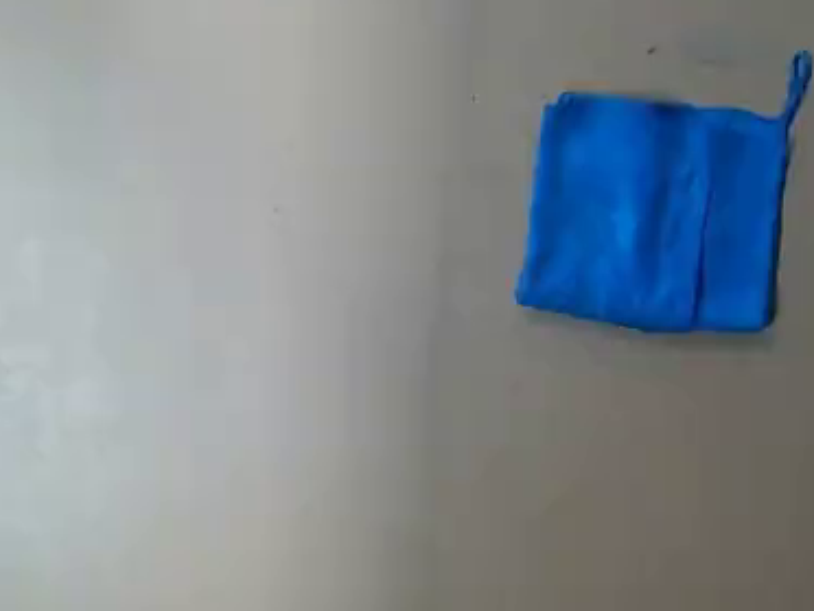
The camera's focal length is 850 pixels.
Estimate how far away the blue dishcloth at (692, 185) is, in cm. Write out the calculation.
Actual size ~ 16.7 cm
Endpoints: (536, 161), (780, 199)
Size in the image = sqrt((780 - 536)**2 + (199 - 161)**2) = 247 px
Depth = focal length * actual size / size in the image = 850 * 16.7 / 247 = 57.5 cm
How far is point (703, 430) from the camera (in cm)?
59.9
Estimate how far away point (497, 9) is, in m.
0.56
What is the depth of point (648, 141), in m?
0.56
